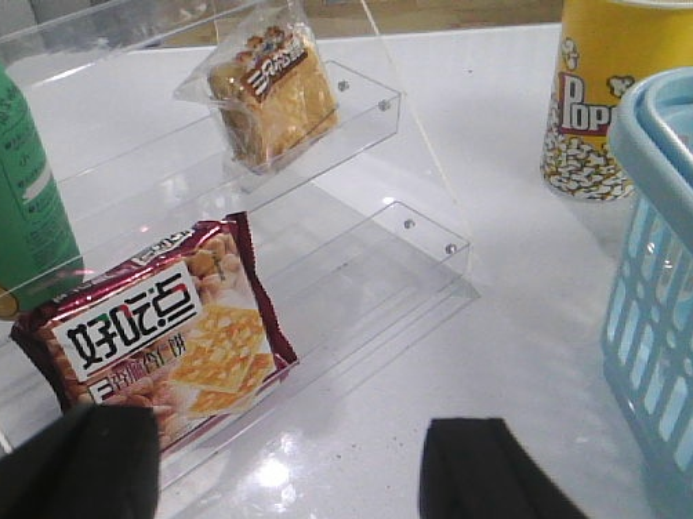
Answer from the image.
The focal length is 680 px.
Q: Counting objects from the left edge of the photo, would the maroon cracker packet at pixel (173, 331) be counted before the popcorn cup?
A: yes
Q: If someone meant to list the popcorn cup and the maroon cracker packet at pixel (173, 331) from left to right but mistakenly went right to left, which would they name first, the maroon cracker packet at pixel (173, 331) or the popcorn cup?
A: the popcorn cup
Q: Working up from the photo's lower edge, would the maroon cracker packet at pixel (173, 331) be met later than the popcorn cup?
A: no
